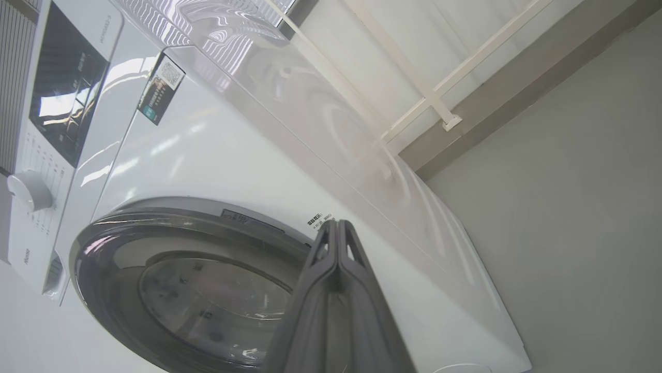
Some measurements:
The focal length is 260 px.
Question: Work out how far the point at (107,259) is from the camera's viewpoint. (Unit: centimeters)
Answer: Its depth is about 32.7 cm.

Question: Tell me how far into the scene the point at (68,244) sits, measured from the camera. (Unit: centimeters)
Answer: The depth is 36.9 cm.

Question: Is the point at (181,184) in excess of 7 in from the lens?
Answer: Yes

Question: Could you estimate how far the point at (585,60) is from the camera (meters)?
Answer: Approximately 0.796 m.

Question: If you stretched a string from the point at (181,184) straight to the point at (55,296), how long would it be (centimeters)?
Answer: 44.1 cm

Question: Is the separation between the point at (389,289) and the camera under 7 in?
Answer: No

